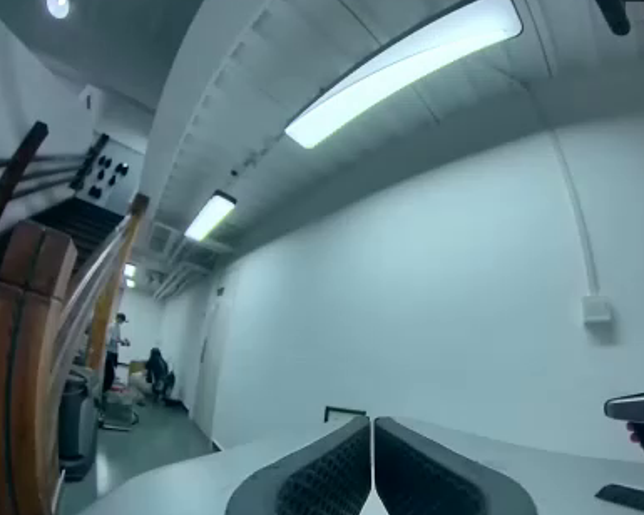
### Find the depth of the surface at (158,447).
~1.90 metres

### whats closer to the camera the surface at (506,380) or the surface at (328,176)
the surface at (506,380)

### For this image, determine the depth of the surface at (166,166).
~2.03 metres

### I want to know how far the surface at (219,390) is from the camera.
~2.39 metres

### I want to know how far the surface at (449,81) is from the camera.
~1.18 metres

